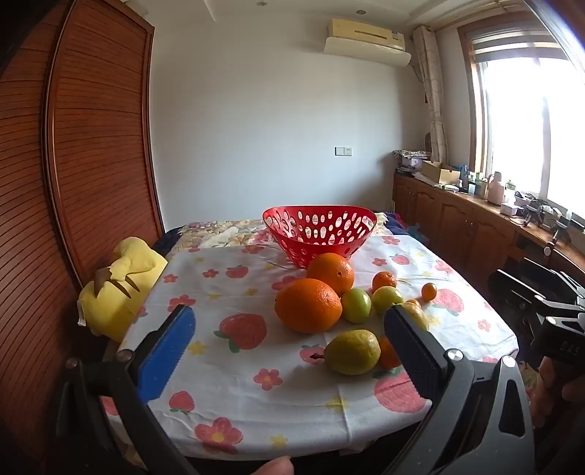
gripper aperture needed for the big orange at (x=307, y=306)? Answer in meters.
0.083
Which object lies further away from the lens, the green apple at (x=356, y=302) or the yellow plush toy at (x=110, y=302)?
yellow plush toy
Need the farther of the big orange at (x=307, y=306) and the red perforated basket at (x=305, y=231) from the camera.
red perforated basket
